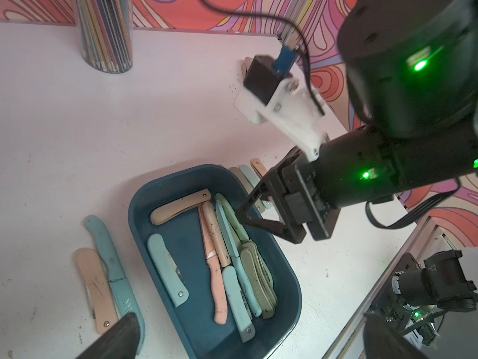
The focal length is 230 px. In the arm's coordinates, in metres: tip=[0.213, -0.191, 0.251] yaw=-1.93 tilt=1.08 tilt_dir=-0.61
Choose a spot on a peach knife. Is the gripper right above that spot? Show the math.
Peach knife: pixel (95, 278)
Going straight down, the gripper lands at: (177, 337)
Offset right in the image ~ -0.096 m
Offset up in the image ~ 0.056 m
Image right, in the arm's axes = (cos(yaw), sin(yaw)) = (cos(-1.93), sin(-1.93)) = (-0.352, -0.936)
Image up, in the arm's axes = (-sin(yaw), cos(yaw)) = (0.936, -0.352)
Move = offset right * image right + offset up * image up = -0.096 * (-0.352, -0.936) + 0.056 * (0.936, -0.352) = (0.086, 0.070) m
Target = tip + move = (0.213, -0.191) + (0.086, 0.070) = (0.299, -0.121) m
Distance to move = sqrt(0.086**2 + 0.070**2) = 0.111 m
Lined up (within 0.02 m)? 0.111 >= 0.02, so no
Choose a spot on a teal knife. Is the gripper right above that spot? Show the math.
Teal knife: pixel (109, 251)
Going straight down, the gripper lands at: (177, 337)
Offset right in the image ~ -0.089 m
Offset up in the image ~ 0.087 m
Image right, in the arm's axes = (cos(yaw), sin(yaw)) = (cos(-1.93), sin(-1.93)) = (-0.352, -0.936)
Image up, in the arm's axes = (-sin(yaw), cos(yaw)) = (0.936, -0.352)
Move = offset right * image right + offset up * image up = -0.089 * (-0.352, -0.936) + 0.087 * (0.936, -0.352) = (0.113, 0.053) m
Target = tip + move = (0.213, -0.191) + (0.113, 0.053) = (0.326, -0.138) m
Distance to move = sqrt(0.113**2 + 0.053**2) = 0.125 m
Lined up (within 0.02 m)? 0.125 >= 0.02, so no
